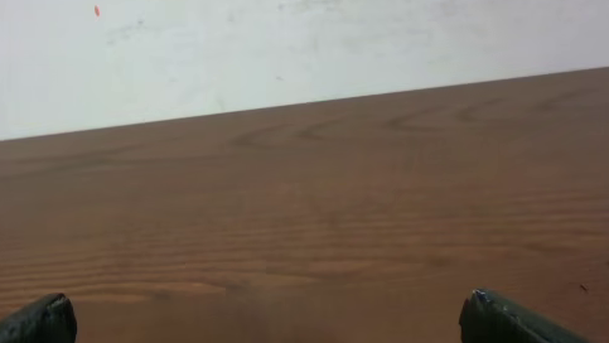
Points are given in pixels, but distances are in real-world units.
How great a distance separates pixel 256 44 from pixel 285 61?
0.047 m

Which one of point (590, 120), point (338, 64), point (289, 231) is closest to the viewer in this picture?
point (289, 231)

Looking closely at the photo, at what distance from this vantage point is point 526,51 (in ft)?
2.021

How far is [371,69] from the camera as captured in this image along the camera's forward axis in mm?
606

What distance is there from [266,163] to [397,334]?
0.842 ft

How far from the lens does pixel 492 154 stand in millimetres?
461

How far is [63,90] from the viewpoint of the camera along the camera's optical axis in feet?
1.883

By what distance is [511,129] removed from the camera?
0.507 m

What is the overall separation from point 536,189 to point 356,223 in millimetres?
176

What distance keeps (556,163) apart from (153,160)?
0.454m

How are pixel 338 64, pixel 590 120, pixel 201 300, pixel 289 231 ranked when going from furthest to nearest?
1. pixel 338 64
2. pixel 590 120
3. pixel 289 231
4. pixel 201 300

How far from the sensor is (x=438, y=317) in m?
0.289

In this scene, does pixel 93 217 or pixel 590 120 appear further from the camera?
pixel 590 120

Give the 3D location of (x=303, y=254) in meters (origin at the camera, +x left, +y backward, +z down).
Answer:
(0.002, -0.349, 0.070)

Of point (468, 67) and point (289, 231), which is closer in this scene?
point (289, 231)

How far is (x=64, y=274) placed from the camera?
0.344 m

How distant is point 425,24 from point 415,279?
39.8 centimetres

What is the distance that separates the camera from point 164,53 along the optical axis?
1.850 feet

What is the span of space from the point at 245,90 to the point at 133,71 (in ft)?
0.539

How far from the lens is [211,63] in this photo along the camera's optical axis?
0.578 meters

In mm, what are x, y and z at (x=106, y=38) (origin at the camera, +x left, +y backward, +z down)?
(276, -545, -185)

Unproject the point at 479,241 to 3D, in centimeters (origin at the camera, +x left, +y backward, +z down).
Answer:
(-14.3, -34.9, 5.7)

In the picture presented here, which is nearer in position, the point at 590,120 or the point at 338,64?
the point at 590,120
